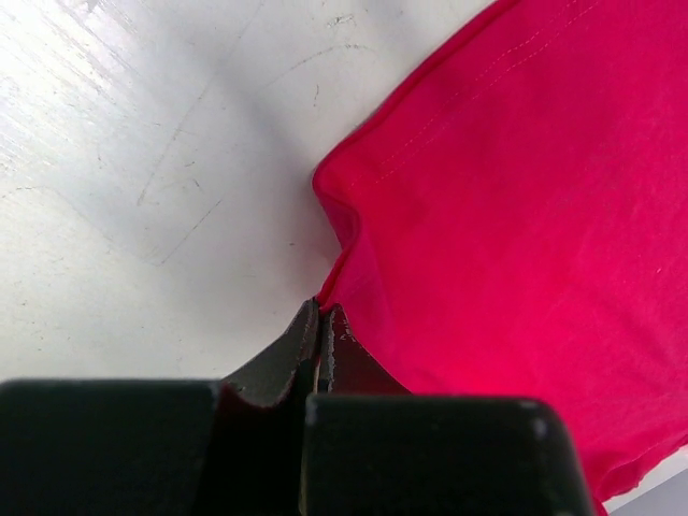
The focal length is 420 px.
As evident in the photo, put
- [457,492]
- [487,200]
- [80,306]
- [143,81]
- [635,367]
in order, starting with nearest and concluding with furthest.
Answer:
[457,492]
[143,81]
[80,306]
[487,200]
[635,367]

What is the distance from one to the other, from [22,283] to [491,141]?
196 mm

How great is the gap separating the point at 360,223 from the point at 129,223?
0.091 m

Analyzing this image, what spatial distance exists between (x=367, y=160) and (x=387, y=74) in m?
0.033

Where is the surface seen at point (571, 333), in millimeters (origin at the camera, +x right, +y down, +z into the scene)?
(160, 51, 291)

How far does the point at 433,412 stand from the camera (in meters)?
0.033

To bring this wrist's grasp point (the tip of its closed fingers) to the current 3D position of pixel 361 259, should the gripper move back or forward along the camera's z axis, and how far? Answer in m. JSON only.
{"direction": "forward", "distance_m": 0.048}

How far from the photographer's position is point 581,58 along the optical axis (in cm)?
16.8

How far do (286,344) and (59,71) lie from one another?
0.105 meters

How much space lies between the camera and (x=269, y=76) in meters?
0.140

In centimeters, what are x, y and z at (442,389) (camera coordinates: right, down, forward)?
(6.9, 8.9, 28.9)

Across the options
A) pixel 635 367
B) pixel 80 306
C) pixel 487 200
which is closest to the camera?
pixel 80 306

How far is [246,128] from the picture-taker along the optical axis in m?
0.148

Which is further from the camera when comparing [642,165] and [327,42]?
[642,165]

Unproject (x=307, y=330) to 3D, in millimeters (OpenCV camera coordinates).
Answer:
(-9, 19, 112)

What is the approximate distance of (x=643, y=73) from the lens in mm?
181

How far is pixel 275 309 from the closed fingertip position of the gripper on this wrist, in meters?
0.058

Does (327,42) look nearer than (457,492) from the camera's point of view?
No

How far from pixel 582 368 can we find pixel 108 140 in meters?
0.346

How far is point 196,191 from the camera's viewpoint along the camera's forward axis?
0.156m

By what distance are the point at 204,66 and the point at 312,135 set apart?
0.043 meters

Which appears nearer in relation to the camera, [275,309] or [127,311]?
[127,311]

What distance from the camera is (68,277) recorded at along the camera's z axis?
0.530ft

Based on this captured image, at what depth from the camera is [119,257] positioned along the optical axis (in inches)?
6.41

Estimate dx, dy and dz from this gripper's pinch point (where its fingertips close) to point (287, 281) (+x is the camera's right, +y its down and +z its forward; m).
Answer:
(-0.019, -0.008, 0.044)

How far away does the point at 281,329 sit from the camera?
0.210 m

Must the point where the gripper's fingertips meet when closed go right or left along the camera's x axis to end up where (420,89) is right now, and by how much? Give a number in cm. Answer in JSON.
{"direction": "right", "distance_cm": 3.5}
